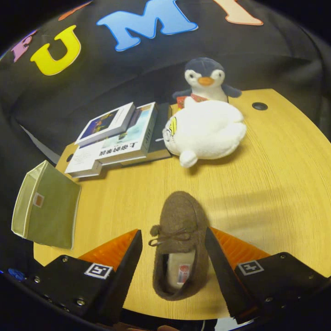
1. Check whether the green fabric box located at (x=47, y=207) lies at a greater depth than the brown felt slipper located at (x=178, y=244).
Yes
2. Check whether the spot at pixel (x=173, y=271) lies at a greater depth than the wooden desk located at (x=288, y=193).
No
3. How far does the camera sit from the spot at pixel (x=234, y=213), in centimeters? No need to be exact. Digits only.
26
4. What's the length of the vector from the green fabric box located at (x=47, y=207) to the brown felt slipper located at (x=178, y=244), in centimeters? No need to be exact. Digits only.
38
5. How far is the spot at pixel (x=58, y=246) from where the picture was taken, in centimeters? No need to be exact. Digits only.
29
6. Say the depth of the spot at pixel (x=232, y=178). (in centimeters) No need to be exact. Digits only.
31
